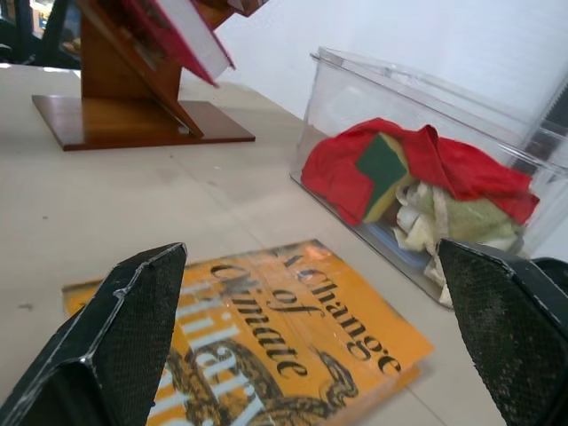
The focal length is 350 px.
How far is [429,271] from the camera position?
380 mm

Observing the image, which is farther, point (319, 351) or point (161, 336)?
point (319, 351)

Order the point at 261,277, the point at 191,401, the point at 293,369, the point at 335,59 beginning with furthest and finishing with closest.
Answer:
the point at 335,59 → the point at 261,277 → the point at 293,369 → the point at 191,401

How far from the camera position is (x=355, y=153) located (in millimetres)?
433

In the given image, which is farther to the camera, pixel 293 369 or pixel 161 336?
pixel 293 369

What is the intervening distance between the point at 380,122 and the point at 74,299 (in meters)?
0.346

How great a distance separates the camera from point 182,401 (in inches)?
7.59

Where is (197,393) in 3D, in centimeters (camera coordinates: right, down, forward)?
(-4.7, 10.3, 19.9)

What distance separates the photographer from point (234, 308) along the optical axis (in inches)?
10.20

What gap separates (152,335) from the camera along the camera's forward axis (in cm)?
7.7

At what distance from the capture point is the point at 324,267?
0.328 m

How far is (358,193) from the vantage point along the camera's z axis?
429 millimetres

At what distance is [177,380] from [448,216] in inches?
11.68

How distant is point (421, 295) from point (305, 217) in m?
0.162

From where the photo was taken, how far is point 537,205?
325 millimetres

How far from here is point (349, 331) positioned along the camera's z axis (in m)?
0.268

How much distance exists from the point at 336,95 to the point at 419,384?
0.335 m

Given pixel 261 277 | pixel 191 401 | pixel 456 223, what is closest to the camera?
pixel 191 401

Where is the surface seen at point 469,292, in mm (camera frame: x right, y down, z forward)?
(46, 19, 83)

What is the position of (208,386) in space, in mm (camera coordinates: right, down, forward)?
(-41, 102, 204)

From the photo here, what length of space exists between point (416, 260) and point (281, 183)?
0.703 ft

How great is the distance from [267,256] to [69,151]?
30.0 centimetres

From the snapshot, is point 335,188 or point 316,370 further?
point 335,188
